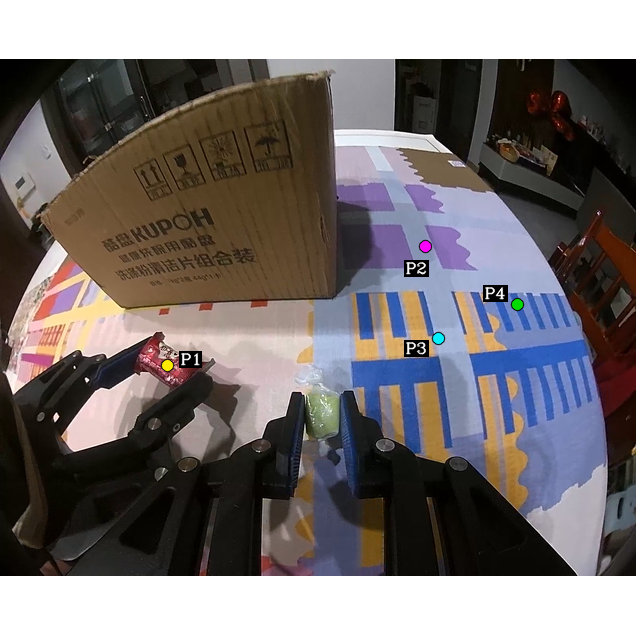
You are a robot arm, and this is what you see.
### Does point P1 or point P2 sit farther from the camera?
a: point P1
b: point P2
b

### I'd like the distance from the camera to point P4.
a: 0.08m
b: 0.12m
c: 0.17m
c

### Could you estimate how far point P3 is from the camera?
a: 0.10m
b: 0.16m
b

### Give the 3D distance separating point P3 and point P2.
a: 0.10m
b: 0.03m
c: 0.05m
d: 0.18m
a

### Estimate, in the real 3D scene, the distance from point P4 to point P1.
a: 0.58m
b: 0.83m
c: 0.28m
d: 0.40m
c

